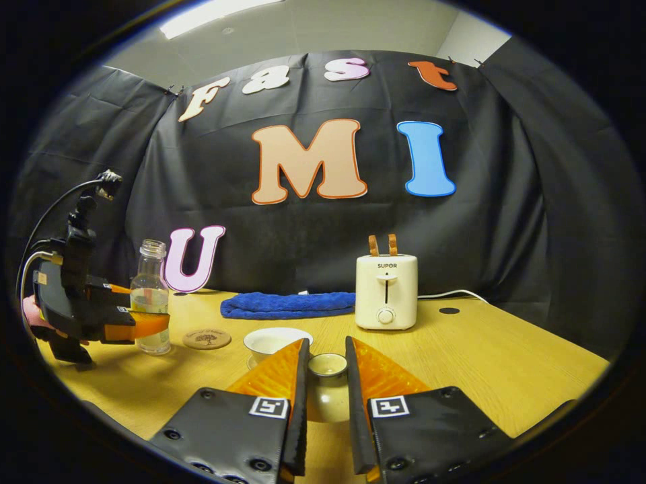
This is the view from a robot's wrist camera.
Prompt: I'm wondering how far the point at 235,255 is from the point at 485,214. [cm] No need to be exact. Format: JSON
Response: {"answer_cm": 87}

Prompt: Tell me whether the point at 450,380 is closer to the camera than the point at 235,255. Format: JSON
Response: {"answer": true}

Prompt: please estimate depth for the point at 485,214
[cm] No need to be exact. Format: JSON
Response: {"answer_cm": 51}

Prompt: Of the point at 455,371 and the point at 465,388, which lies nearer to the camera? Format: JSON
Response: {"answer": "point at 465,388"}

Prompt: how far is it the point at 455,371 to the point at 450,380
[cm] No need to be exact. Format: JSON
Response: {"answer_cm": 3}

Prompt: From where this photo was taken, how far away is the point at 236,368, in cm? No need to be exact. Format: JSON
Response: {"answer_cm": 24}

Prompt: What depth would a depth sensor at the camera report for the point at 291,128, in cm? No need to be exact. Format: JSON
Response: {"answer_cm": 69}

